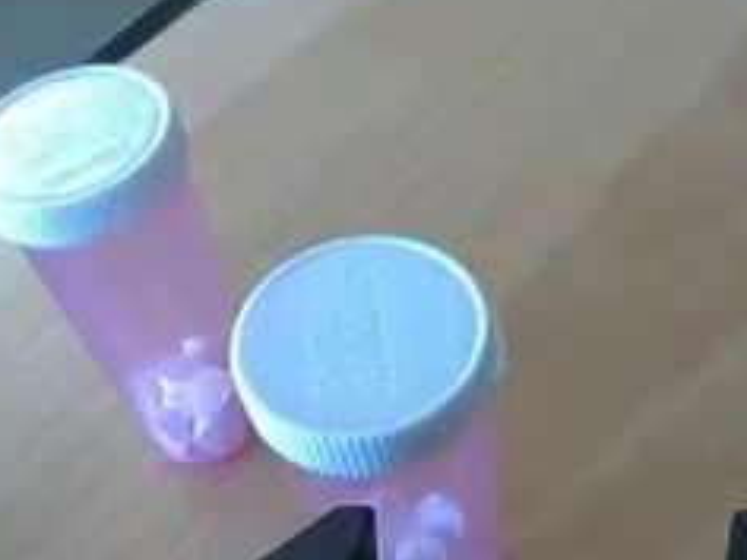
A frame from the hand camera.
What's the grasp width for the white cap located at (368,352), in centimeters? Answer in a sentence. -> The white cap located at (368,352) has a width of 2.6 centimetres.
How far does the camera sit from the pink bottle located at (74,156), in centimeters? Answer in a sentence. -> From the viewpoint of this photo, the pink bottle located at (74,156) is 12.2 centimetres away.
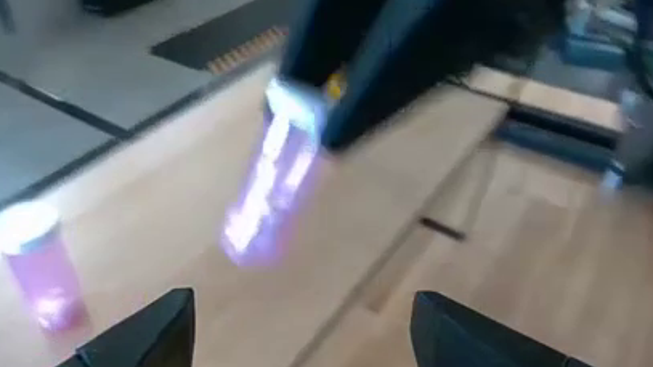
What's the grasp width for the pink bottle located at (23,229), in centimeters? Answer in a sentence. -> The pink bottle located at (23,229) has a width of 2.2 centimetres.
How far does the camera sit from the pink bottle located at (23,229), in centimeters? Answer in a sentence. -> From the viewpoint of this photo, the pink bottle located at (23,229) is 21.4 centimetres away.
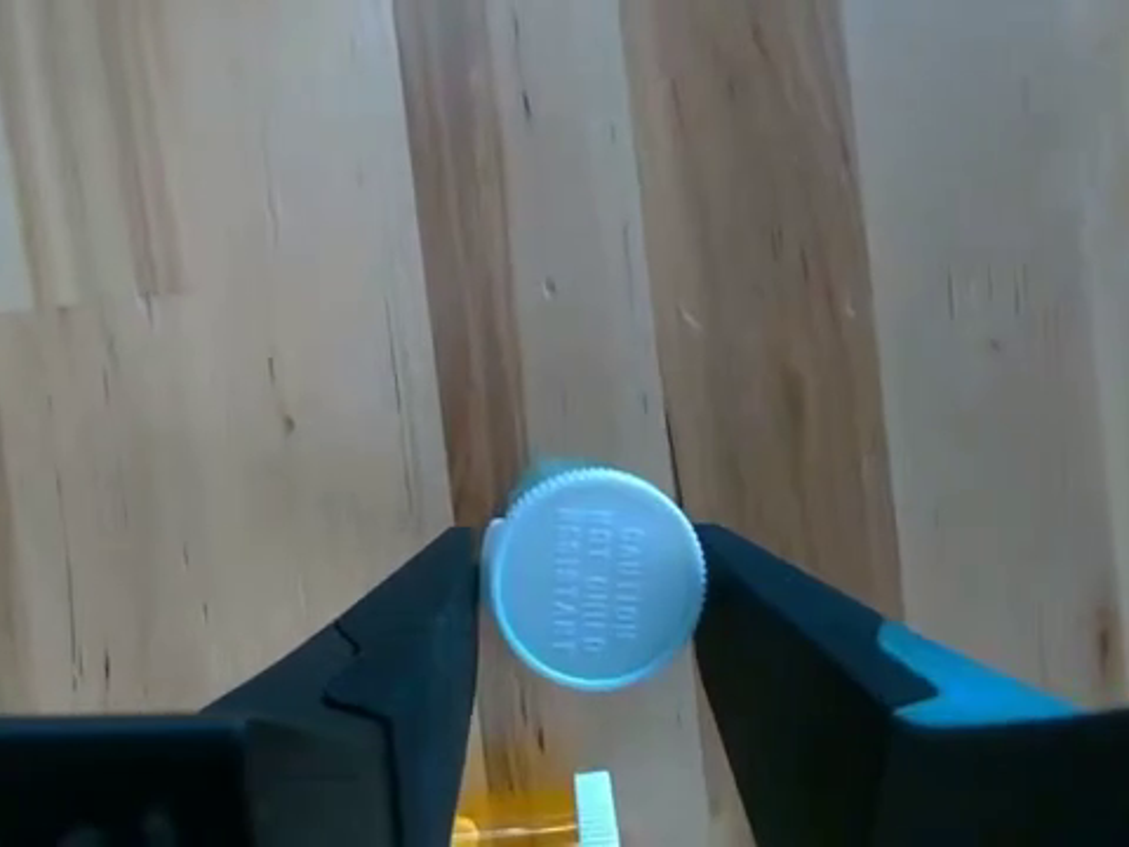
How far does the camera sit from the white cap located at (593,549), in centimeters? Answer in a sentence. -> From the viewpoint of this photo, the white cap located at (593,549) is 9.0 centimetres away.
